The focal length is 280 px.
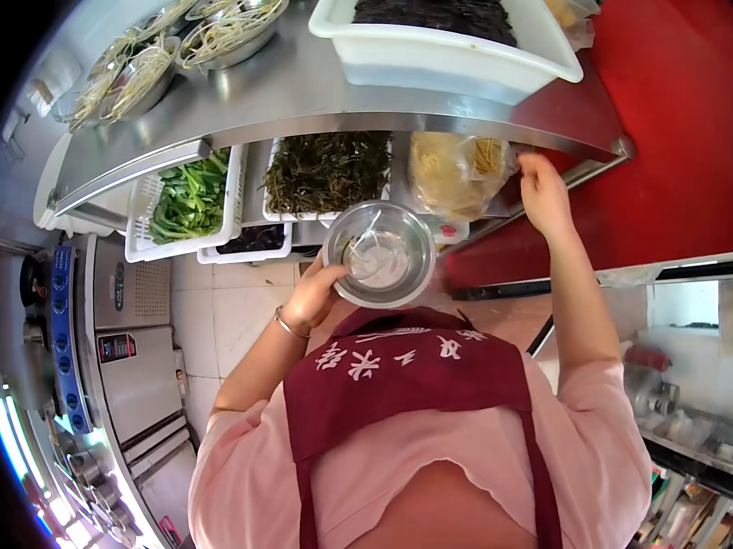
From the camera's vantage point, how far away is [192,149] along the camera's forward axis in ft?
0.79

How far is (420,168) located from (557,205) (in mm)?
286

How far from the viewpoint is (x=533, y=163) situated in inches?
12.66

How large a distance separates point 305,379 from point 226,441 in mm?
104

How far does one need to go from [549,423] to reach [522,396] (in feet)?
0.12

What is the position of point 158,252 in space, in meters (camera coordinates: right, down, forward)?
(-0.448, -0.051, 0.481)

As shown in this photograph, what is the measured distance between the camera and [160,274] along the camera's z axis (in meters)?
1.22

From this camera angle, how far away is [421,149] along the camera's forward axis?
0.51 meters

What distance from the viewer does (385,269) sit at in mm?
443

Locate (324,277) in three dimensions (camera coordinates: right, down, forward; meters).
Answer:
(-0.054, 0.003, 0.359)

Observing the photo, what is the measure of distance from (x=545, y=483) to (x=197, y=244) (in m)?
0.62

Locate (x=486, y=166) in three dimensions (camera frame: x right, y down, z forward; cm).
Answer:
(22.9, -21.5, 48.9)

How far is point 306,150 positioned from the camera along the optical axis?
1.536ft

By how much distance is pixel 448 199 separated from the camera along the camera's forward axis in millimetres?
519

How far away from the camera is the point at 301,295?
0.36 meters

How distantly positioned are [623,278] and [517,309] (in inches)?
40.38

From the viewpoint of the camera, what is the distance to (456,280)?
1469 millimetres

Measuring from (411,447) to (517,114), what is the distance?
392 millimetres
